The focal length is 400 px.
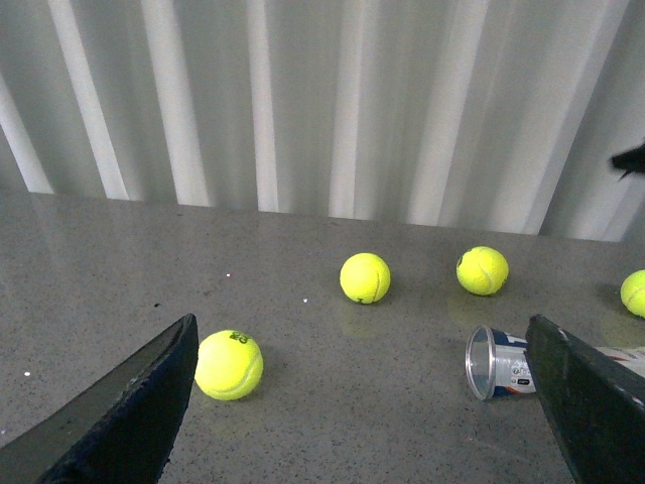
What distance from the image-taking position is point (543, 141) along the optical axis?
647 millimetres

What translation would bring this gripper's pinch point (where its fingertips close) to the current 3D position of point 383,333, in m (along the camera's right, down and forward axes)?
(0.067, 0.084, 0.398)

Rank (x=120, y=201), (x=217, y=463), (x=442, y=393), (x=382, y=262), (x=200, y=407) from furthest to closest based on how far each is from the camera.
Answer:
(x=120, y=201) → (x=382, y=262) → (x=442, y=393) → (x=200, y=407) → (x=217, y=463)

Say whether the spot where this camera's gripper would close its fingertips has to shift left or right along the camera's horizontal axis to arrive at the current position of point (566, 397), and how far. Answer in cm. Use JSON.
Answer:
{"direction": "right", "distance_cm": 4.3}

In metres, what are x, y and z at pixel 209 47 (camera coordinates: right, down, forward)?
(-0.179, -0.317, 0.634)

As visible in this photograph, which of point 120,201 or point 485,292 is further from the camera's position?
point 120,201

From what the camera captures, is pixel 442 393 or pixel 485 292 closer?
pixel 442 393

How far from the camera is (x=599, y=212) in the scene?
70.7cm

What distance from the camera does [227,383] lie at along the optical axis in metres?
0.376

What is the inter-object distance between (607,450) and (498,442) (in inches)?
14.08

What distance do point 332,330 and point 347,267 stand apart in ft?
0.283

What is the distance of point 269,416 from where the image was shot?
0.390 meters

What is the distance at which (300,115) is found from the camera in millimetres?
682

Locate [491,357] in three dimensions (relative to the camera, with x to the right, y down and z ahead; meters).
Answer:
(0.160, 0.103, 0.378)

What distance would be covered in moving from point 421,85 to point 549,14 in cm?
19.4

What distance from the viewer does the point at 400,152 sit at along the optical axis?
70.3cm

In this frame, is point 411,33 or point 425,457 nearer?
point 425,457

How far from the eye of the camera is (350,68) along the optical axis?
617mm

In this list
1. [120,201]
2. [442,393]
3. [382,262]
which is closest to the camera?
[442,393]

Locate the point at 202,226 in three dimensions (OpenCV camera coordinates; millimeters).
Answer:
(-211, -38, 706)

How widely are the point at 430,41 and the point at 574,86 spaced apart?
0.740ft

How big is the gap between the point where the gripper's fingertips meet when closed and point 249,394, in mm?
344

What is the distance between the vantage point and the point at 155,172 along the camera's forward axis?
2.542 feet

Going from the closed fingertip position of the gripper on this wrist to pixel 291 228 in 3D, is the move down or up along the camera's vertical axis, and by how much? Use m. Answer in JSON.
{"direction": "up", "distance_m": 0.056}

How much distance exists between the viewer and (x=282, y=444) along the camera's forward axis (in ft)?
1.202

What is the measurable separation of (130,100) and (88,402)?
0.748 meters

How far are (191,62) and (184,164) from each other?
0.581 feet
